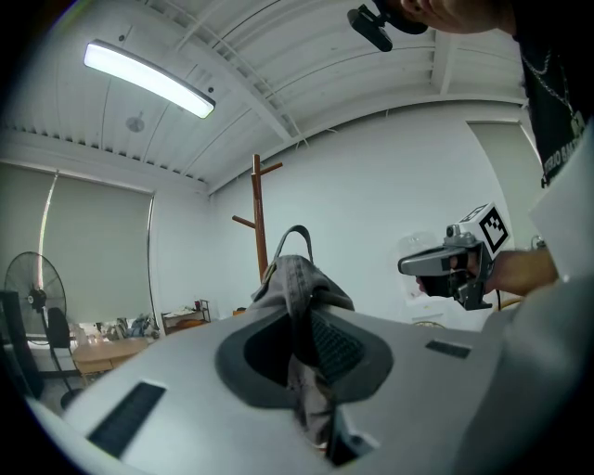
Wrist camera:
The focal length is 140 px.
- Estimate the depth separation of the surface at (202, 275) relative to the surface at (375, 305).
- 0.98 metres
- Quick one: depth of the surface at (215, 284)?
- 2.18 metres
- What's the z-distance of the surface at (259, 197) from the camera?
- 0.50 metres
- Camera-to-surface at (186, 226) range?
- 2.01 metres
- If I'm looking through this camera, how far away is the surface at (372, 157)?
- 1.25 metres
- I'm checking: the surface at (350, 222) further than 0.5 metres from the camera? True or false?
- True
